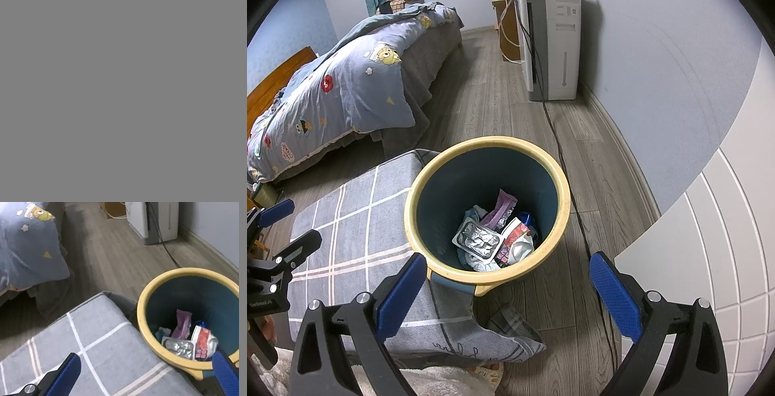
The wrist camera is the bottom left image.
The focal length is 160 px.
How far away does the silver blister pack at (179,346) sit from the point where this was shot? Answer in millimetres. I'd say 403 millimetres.
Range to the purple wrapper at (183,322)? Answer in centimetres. Close to 44.6 centimetres.
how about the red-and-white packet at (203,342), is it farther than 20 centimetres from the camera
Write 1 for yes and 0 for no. 1
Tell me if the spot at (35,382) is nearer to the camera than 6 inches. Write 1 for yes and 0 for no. 0
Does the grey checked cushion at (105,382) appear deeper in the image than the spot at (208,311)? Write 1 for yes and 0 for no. 0
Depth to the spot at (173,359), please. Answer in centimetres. The depth is 24.6 centimetres.
